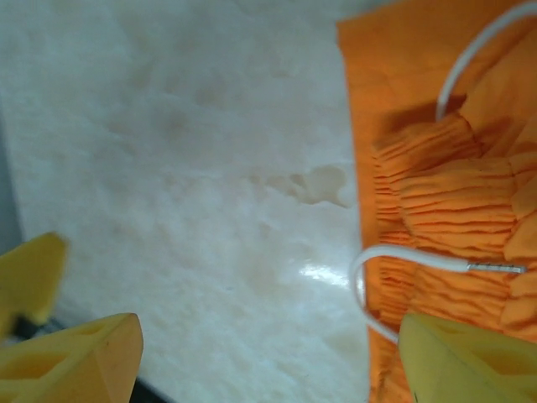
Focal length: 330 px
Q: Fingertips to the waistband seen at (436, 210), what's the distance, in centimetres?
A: ~8.8 centimeters
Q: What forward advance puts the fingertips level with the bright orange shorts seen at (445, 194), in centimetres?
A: ~5.1 centimeters
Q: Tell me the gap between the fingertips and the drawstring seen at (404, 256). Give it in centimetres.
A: ~9.4 centimeters
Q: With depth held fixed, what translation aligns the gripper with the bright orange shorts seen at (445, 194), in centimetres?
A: right by 7.0 centimeters, up by 1.9 centimeters
